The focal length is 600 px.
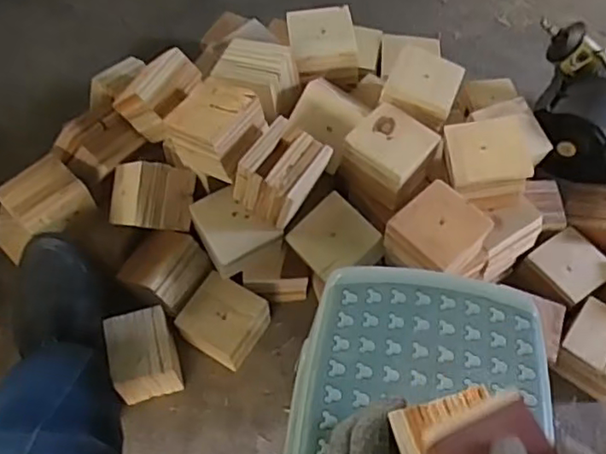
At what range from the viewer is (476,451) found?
395mm

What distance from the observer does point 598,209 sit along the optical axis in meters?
0.896

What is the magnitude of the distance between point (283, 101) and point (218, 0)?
62.0 centimetres

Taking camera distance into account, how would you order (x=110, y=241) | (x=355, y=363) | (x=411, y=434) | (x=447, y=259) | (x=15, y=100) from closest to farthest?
(x=411, y=434) < (x=355, y=363) < (x=447, y=259) < (x=110, y=241) < (x=15, y=100)

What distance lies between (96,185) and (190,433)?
1.252 feet

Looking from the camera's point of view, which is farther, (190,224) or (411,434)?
(190,224)

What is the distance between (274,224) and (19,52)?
832 millimetres

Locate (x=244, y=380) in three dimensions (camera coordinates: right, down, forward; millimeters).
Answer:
(-85, 222, 869)

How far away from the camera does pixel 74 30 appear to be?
1337 millimetres

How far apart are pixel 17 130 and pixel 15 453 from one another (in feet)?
3.045

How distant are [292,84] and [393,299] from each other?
0.417 meters

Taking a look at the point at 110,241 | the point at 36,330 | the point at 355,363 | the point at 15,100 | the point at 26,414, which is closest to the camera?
the point at 26,414

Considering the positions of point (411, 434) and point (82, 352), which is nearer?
point (411, 434)

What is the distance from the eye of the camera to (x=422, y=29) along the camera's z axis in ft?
4.147

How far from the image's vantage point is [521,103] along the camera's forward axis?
2.988ft

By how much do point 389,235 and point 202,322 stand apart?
29.2 cm

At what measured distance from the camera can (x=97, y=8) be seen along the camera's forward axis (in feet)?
4.540

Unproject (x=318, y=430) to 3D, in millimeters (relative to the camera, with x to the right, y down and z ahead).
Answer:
(14, 178, 525)

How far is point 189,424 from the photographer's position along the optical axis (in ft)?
2.740

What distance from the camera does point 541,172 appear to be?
3.210ft

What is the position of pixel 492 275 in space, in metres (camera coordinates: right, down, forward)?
(0.271, 0.069, 0.861)

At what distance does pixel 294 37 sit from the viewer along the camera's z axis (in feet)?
2.940

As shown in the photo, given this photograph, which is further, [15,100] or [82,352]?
[15,100]
